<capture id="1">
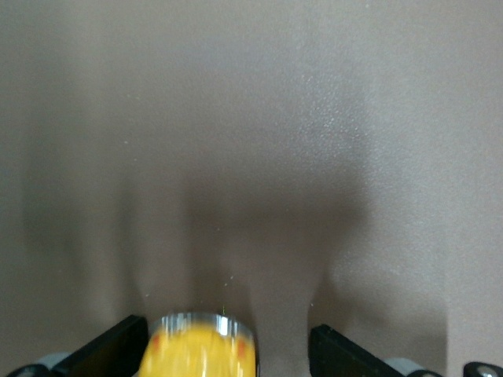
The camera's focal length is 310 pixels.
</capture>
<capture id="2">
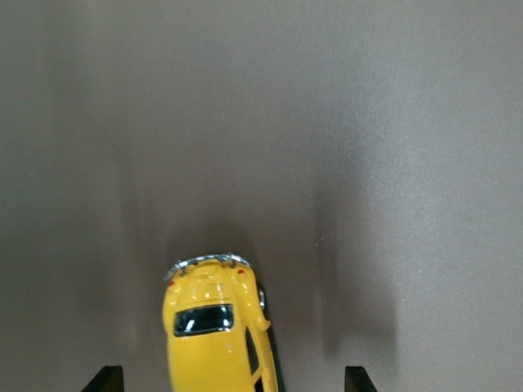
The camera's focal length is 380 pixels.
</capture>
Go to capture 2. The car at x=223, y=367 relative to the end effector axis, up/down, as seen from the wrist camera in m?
up by 0.015 meters
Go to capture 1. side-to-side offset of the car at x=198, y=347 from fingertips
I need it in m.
left by 0.009 meters
